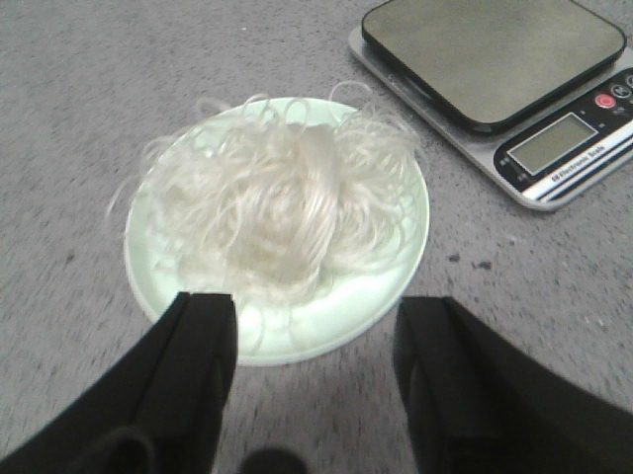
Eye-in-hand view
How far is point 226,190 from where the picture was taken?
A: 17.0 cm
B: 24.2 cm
B
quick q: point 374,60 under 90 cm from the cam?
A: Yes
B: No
A
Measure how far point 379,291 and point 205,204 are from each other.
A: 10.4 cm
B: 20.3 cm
A
